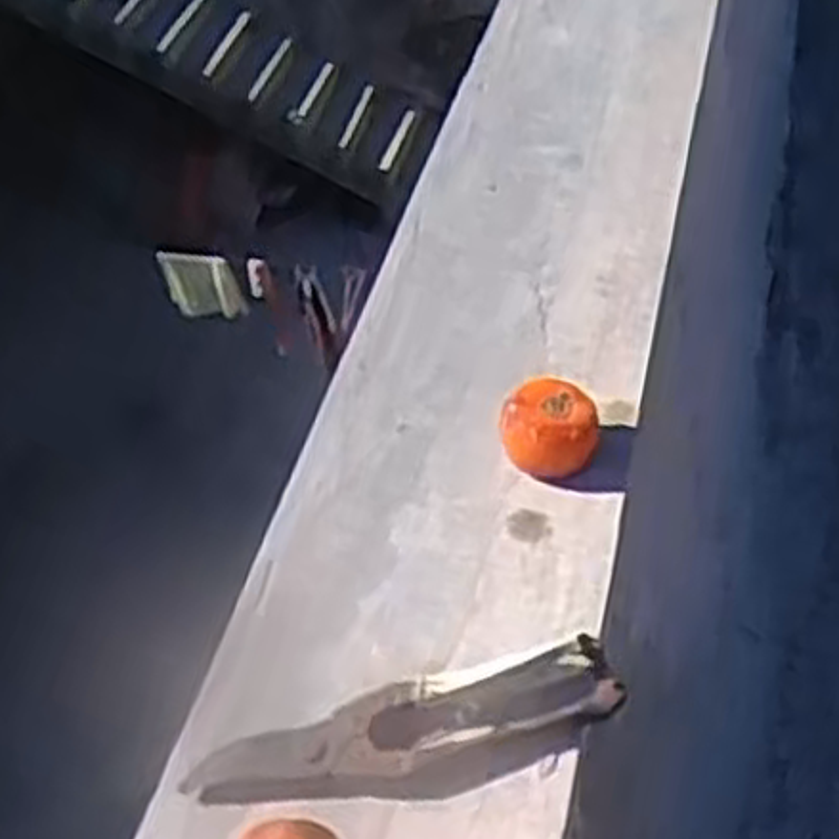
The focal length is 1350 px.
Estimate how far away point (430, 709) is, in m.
0.606
